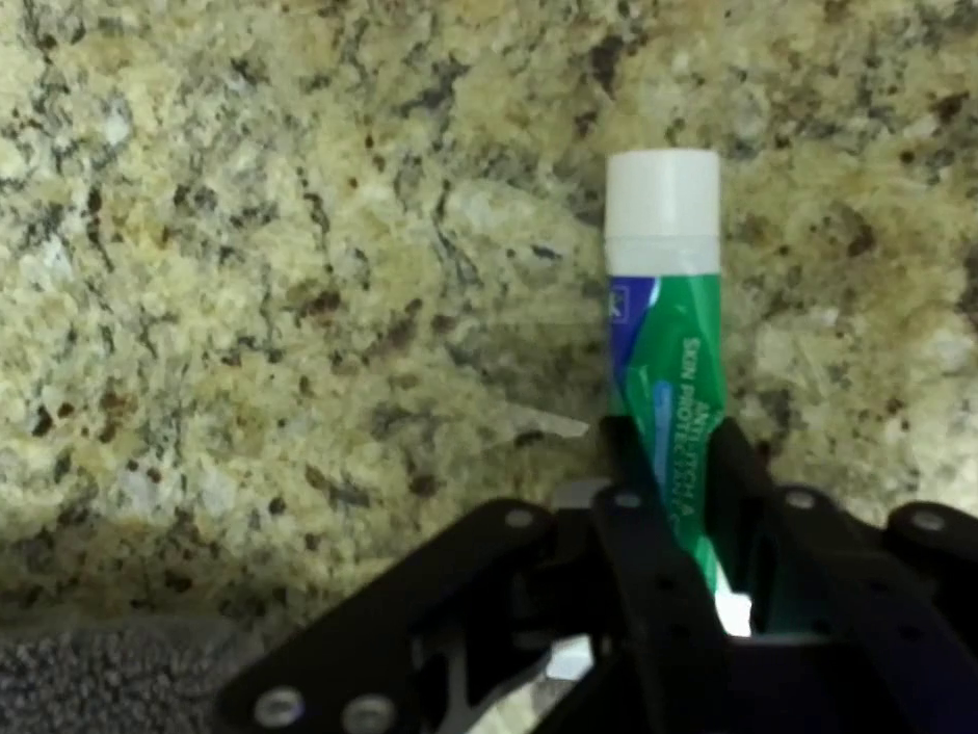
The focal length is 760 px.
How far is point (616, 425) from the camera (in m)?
0.161
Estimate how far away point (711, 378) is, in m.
0.159
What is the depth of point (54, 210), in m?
0.190
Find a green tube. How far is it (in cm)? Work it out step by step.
Position in the image: (694, 343)
Endpoints: (612, 374), (723, 371)
Apparent size = √((723 − 612)² + (374 − 371)²) = 111 px
Actual size ≈ 2.3 cm
Depth = focal length × actual size ÷ apparent size = 760 × 2.3 ÷ 111 = 15.7 cm
